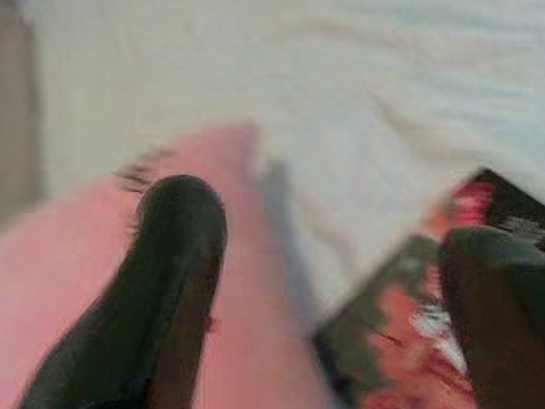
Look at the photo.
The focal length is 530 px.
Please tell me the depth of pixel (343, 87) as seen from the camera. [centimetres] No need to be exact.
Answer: Its depth is about 41 centimetres.
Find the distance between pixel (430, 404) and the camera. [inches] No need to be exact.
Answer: Roughly 10 inches.
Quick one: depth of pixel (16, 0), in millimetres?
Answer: It's 915 millimetres away.
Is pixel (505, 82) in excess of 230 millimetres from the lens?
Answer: Yep.
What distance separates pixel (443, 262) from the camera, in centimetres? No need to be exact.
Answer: 11 centimetres or so.
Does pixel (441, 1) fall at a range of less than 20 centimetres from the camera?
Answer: Nope.
